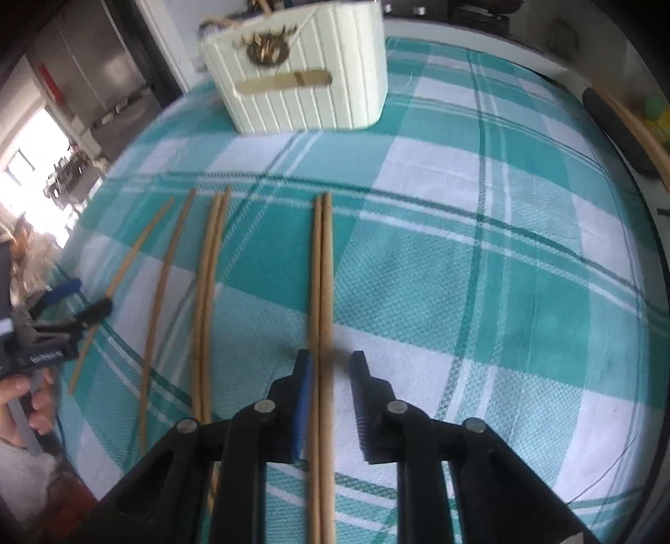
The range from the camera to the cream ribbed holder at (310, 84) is 16.7 cm.
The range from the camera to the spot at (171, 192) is 22.0 cm.
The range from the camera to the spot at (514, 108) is 20.5 cm.
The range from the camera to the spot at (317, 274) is 15.1 cm.
